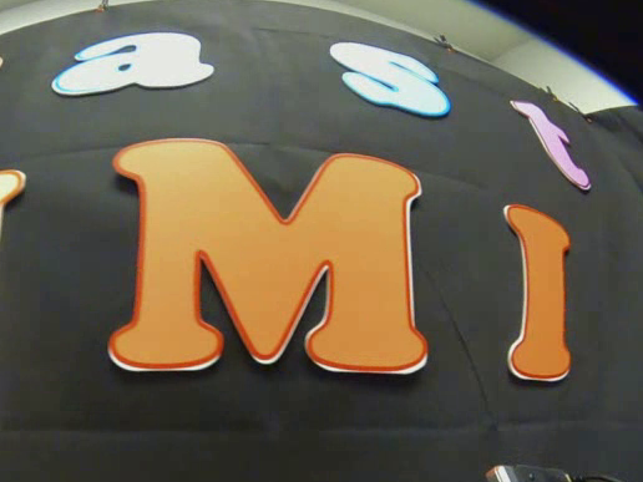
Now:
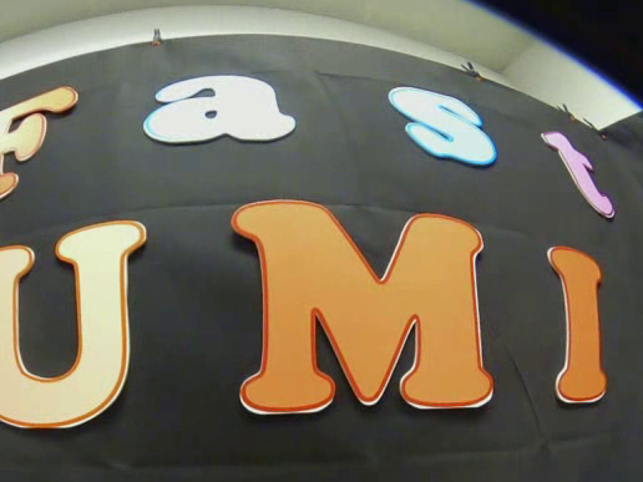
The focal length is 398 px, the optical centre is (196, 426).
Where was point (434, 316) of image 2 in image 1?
[352, 263]
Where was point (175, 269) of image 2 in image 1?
[52, 216]
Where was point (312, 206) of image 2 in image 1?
[209, 143]
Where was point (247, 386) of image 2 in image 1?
[117, 339]
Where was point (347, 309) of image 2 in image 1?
[240, 252]
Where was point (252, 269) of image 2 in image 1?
[132, 210]
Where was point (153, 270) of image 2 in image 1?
[30, 219]
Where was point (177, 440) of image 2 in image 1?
[43, 401]
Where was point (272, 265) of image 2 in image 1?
[153, 205]
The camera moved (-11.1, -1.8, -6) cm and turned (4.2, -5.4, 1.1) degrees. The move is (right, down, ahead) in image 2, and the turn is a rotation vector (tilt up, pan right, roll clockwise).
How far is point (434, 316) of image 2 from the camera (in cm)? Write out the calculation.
Match in image 1: (352, 263)
Lens distortion: too large to triangulate
Depth by eye ≈ 46.1 cm
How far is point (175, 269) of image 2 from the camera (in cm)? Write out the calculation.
Match in image 1: (52, 216)
Lens distortion: too large to triangulate
Depth by eye ≈ 49.3 cm
